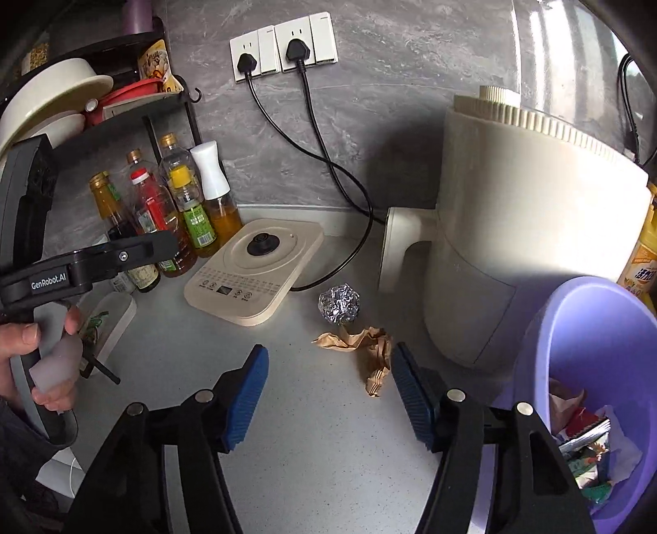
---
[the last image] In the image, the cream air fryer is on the right.
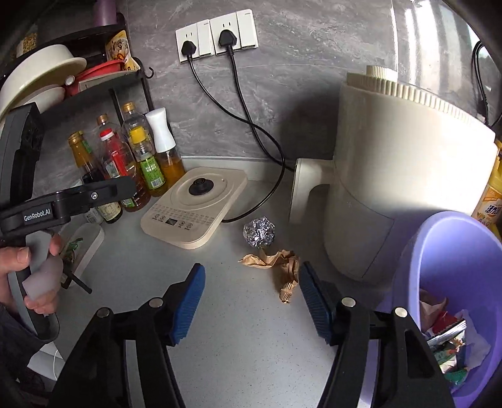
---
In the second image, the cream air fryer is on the right.
